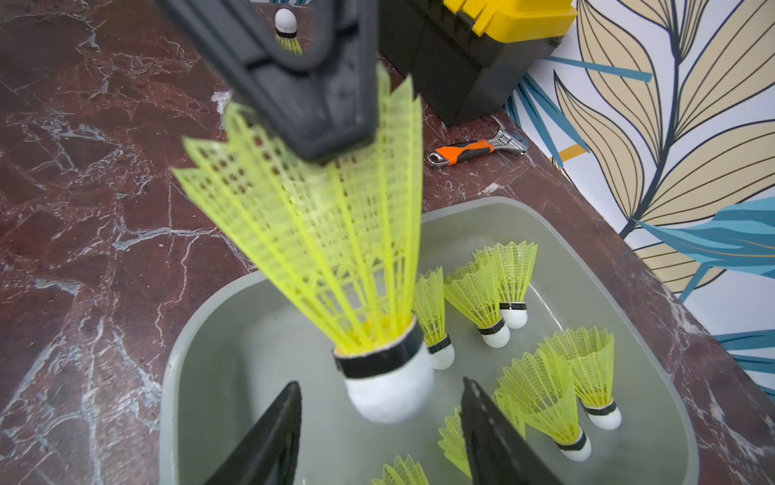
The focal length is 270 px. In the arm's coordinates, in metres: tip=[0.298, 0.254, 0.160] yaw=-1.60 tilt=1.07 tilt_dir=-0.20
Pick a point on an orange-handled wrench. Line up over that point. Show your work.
Orange-handled wrench: at (470, 151)
Going straight down, the gripper lands at: (382, 394)
Offset right in the picture ≈ 0.169 m
Offset up in the picture ≈ 0.311 m
Picture right, in the arm's axes = (cos(yaw), sin(yaw)) = (cos(-1.60), sin(-1.60)) = (-0.029, -1.000)
Picture up, in the arm's axes = (-sin(yaw), cos(yaw)) = (1.000, -0.029)
Move = offset right × picture right + offset up × picture up = 0.169 × (-0.029, -1.000) + 0.311 × (1.000, -0.029) = (0.306, -0.178) m
Goal = tip + move = (0.298, 0.254) + (0.306, -0.178) = (0.604, 0.076) m
Length of the move = √(0.306² + (-0.178)²) = 0.354 m
Lined up already (within 0.02 m)? 0.354 ≥ 0.02, so no
